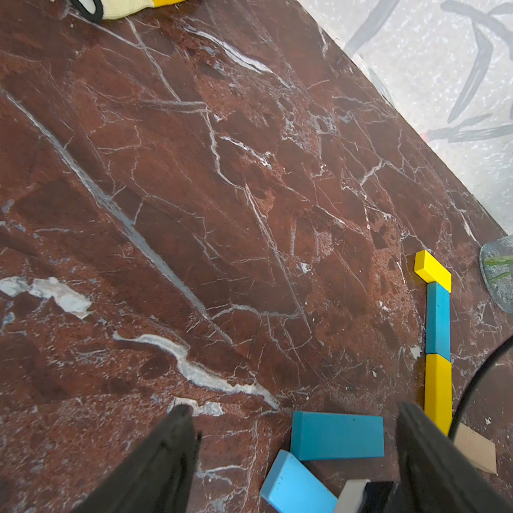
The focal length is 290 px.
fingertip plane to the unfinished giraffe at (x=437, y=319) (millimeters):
223
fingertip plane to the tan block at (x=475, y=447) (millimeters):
136
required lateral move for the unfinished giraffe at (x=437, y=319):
right
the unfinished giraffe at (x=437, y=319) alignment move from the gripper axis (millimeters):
right by 180; down by 140
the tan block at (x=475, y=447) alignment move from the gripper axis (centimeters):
right by 20.7; down by 24.2
